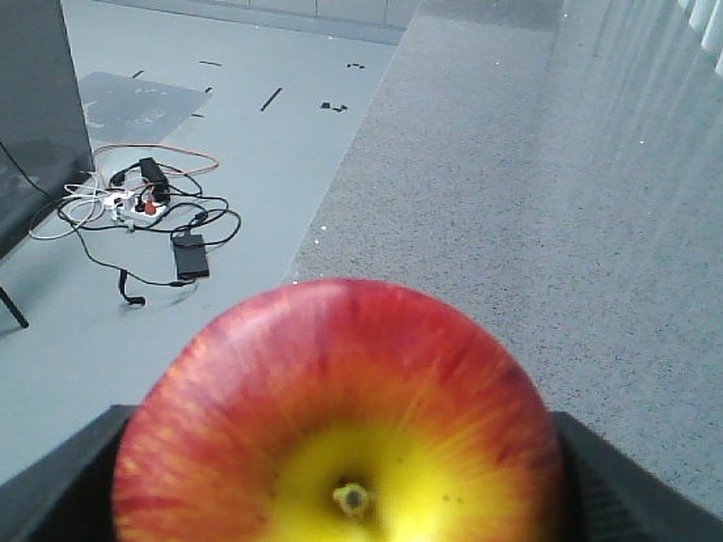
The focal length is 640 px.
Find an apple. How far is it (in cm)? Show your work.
Pixel: (339, 464)
Opposite edges: (119, 453), (559, 453)
Size in the image = 559 − 119 = 440 px
True size ≈ 6.6 cm
Depth = focal length × true size ÷ size in the image = 640 × 6.6 ÷ 440 = 9.6 cm
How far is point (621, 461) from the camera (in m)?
0.10
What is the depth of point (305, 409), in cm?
9.4
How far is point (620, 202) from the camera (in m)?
0.93
